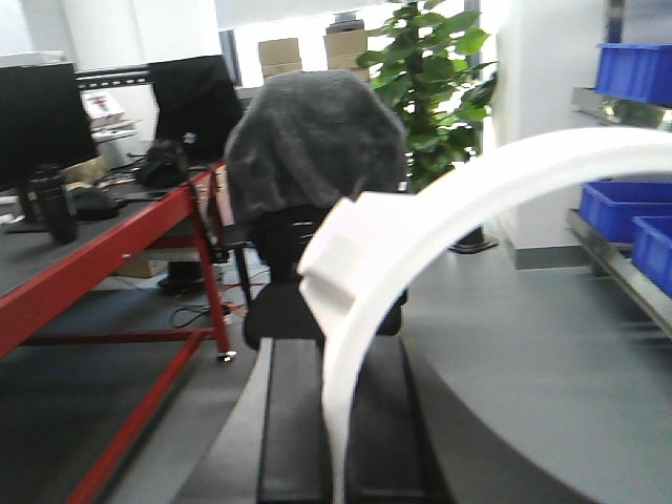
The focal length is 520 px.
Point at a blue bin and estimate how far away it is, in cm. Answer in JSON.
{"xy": [635, 70], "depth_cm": 164.0}
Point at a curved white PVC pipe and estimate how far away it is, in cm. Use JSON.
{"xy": [374, 242], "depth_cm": 8.8}
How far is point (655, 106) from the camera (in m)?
1.537
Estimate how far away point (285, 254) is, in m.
1.904
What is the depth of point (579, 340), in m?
2.016
